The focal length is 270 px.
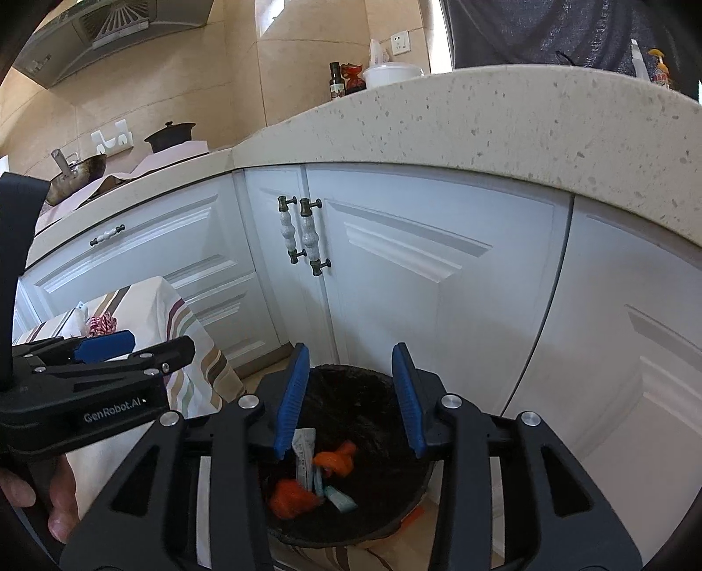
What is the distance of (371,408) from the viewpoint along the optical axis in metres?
0.401

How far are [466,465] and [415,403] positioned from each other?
3.1 cm

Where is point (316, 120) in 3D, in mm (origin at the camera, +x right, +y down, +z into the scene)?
(-35, -165, 237)

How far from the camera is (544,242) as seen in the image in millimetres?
137

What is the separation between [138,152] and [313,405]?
1.244m

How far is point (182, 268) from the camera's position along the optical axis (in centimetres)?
66.7

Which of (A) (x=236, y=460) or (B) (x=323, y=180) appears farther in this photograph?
(B) (x=323, y=180)

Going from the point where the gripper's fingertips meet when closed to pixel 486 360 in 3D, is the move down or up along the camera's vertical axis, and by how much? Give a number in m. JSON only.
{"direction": "down", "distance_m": 0.033}

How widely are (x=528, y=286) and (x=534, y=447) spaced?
0.134 m

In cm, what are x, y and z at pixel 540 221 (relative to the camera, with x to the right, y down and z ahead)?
(11.7, -3.8, 13.4)

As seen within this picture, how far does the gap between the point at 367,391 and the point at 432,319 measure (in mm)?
194

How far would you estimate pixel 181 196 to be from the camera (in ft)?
1.941

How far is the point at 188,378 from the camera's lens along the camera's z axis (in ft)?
0.933

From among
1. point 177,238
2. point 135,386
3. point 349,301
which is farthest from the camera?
point 177,238

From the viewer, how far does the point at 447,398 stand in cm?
7.8

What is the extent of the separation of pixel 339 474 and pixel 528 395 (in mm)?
301

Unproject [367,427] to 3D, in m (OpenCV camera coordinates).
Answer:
(0.027, 0.238, 0.405)

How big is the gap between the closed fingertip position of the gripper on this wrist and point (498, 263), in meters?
0.125

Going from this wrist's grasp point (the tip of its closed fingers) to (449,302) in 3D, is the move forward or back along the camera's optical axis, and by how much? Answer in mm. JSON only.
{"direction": "forward", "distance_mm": 105}

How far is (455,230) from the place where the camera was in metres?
0.197

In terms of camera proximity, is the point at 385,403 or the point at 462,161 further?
the point at 385,403

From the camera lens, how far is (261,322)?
89.4 centimetres

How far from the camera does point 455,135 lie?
0.130 meters

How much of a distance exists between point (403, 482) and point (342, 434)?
142 millimetres

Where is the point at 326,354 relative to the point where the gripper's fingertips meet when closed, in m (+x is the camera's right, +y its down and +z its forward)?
(-0.058, 0.126, 0.483)

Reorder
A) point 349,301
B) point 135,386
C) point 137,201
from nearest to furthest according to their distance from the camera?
point 135,386 → point 349,301 → point 137,201
